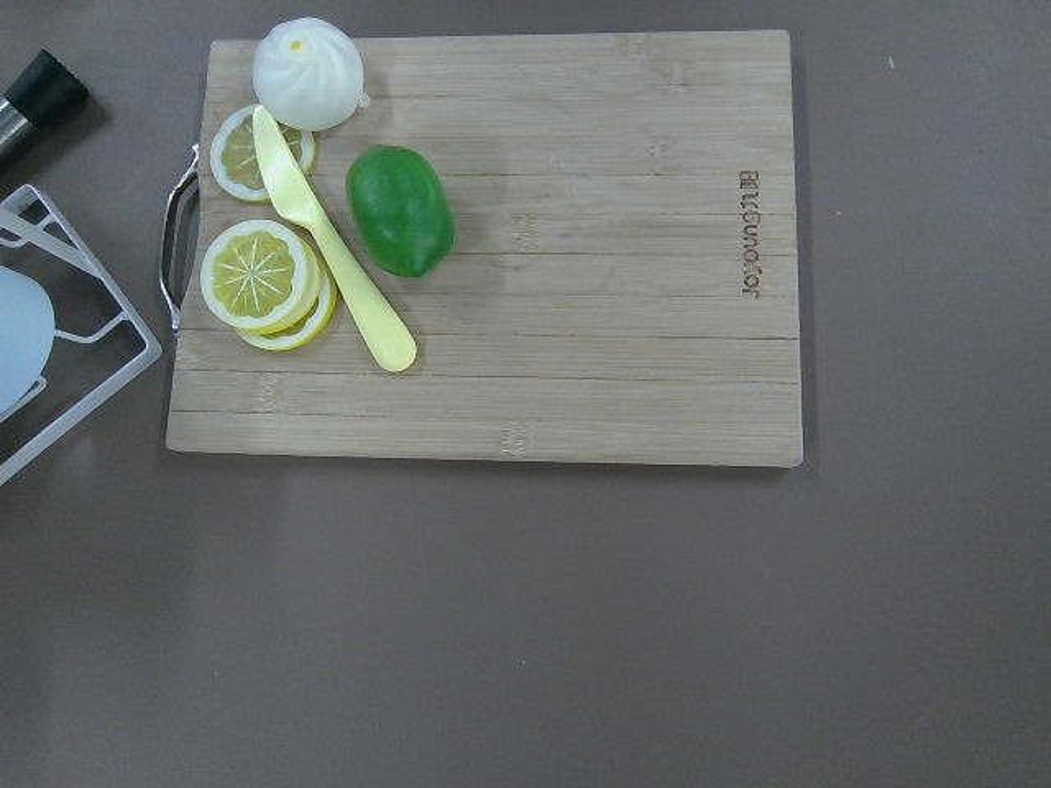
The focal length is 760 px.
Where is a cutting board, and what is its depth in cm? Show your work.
Position in the image: (608, 319)
Opposite edges: (484, 36), (484, 458)
Size in the image = 458 - 36 = 422 px
Real size ≈ 23.7 cm
Depth = focal length * real size / size in the image = 760 * 23.7 / 422 = 42.7 cm
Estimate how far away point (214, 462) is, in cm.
41.8
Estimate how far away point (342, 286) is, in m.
0.403
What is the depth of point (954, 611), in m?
0.376
